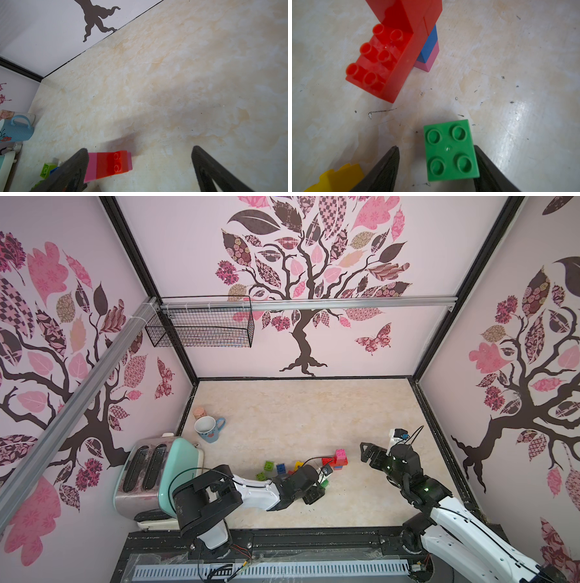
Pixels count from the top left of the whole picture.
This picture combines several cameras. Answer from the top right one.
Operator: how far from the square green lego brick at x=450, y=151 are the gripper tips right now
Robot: 3.3 centimetres.
